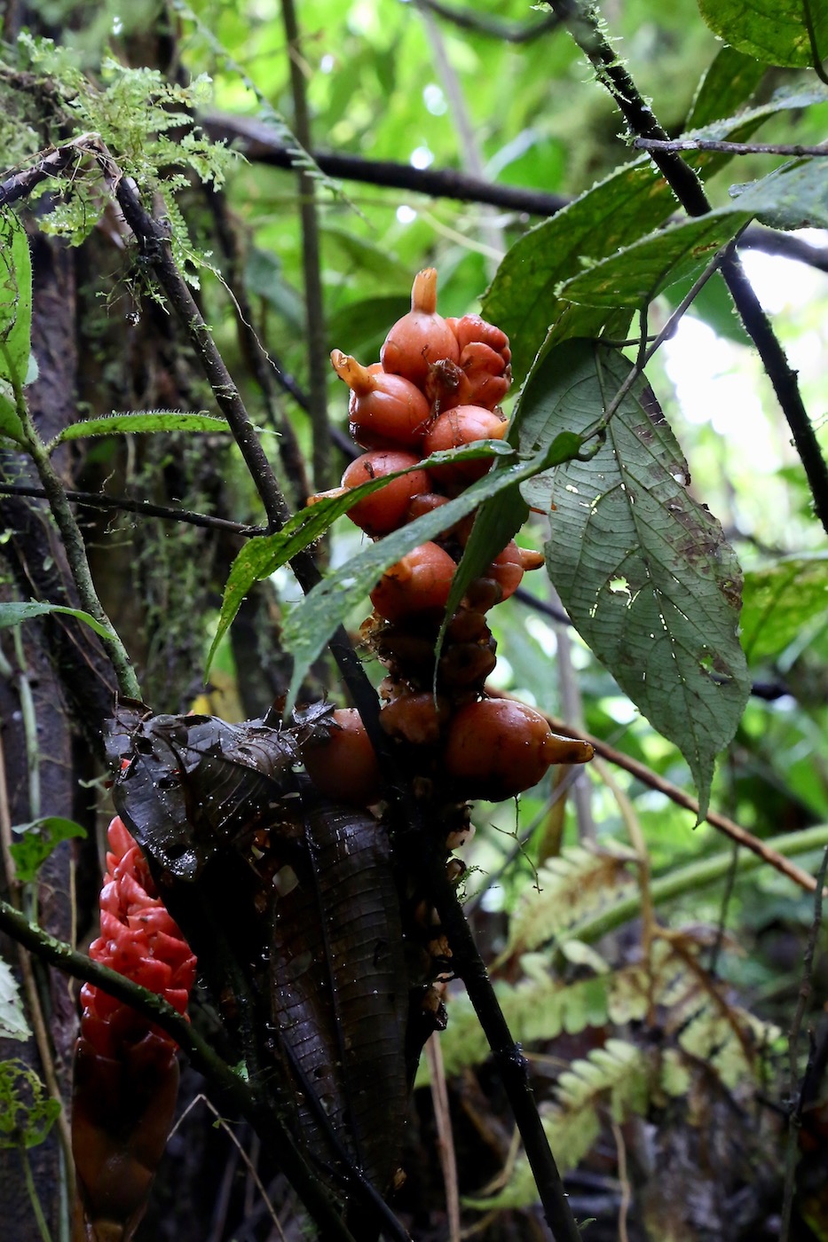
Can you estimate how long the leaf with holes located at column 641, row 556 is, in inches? Around 4.9 inches long.
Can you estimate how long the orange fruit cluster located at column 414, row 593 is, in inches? Around 5.1 inches long.
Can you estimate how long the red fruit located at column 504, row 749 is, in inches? Around 1.4 inches long.
